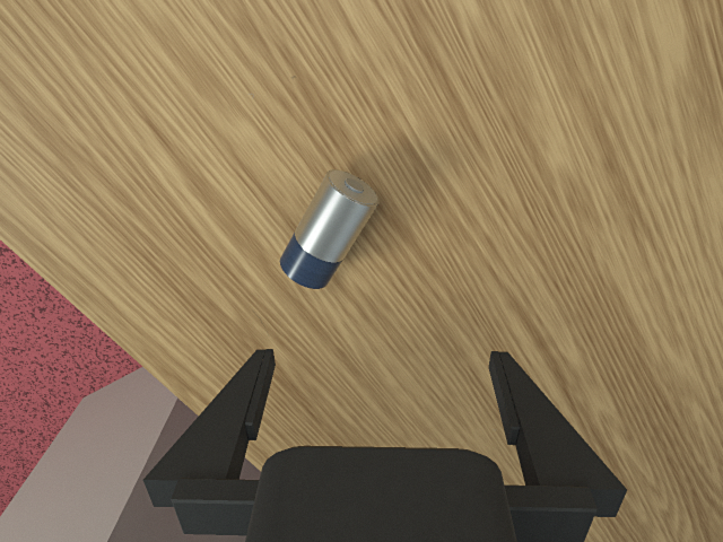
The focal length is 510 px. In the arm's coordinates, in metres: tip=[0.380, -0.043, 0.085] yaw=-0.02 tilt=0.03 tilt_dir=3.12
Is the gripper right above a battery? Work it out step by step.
Battery: at (328, 228)
Going straight down, the gripper lands at: (388, 213)
Offset right in the picture ≈ -0.025 m
Offset up in the picture ≈ 0.005 m (measured in the arm's xy plane; from this camera angle, the point appears below the landing spot)
Picture right, in the arm's axes = (cos(yaw), sin(yaw)) = (cos(-0.02), sin(-0.02)) = (1.000, -0.020)
Picture up, in the arm's axes = (-sin(yaw), cos(yaw)) = (0.020, 1.000)
Move = offset right × picture right + offset up × picture up = -0.025 × (1.000, -0.020) + 0.005 × (0.020, 1.000) = (-0.025, 0.005) m
Target = tip + move = (0.380, -0.043) + (-0.025, 0.005) = (0.355, -0.038) m
Distance to move = √((-0.025)² + 0.005²) = 0.025 m
Lined up (within 0.02 m)? 0.025 ≥ 0.02, so no
